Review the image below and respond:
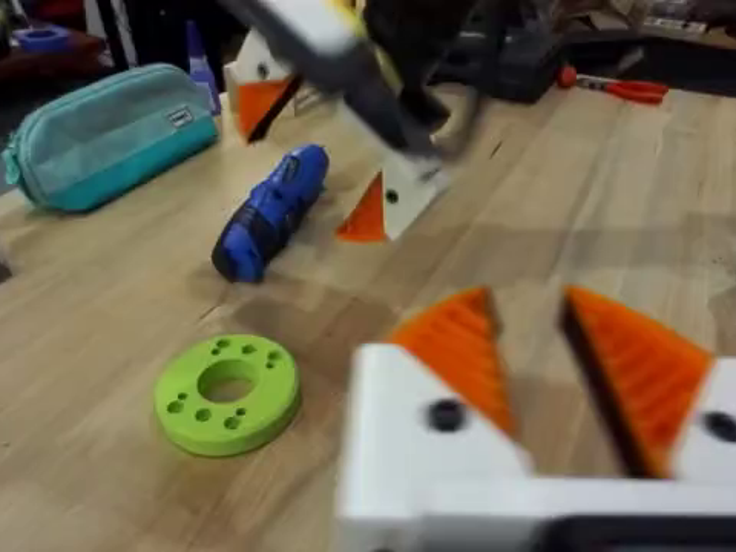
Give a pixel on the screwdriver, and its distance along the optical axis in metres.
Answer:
(272, 216), 0.493 metres

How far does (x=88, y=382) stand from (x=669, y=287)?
1.490 feet

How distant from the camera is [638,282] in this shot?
467mm

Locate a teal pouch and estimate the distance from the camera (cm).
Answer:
(109,129), 58.8 cm

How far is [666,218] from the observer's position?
548 millimetres

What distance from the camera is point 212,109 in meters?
0.72

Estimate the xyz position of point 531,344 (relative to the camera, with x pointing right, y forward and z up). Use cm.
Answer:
(12.1, 41.0, -5.1)

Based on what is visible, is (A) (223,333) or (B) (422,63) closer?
(B) (422,63)

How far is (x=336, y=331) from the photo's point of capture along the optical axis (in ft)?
1.39

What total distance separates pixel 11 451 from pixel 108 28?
2774 millimetres

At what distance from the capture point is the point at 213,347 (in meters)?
0.38

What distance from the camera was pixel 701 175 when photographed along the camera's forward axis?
2.040 ft

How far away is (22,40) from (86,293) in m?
1.25

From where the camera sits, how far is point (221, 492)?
0.32 m

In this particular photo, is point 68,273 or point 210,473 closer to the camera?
point 210,473

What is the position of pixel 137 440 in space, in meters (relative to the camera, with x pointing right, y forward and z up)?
(-0.142, 0.348, -0.101)

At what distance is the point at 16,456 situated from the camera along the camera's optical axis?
1.122 ft

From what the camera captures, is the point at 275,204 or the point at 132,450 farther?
the point at 275,204

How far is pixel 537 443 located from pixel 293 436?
151mm
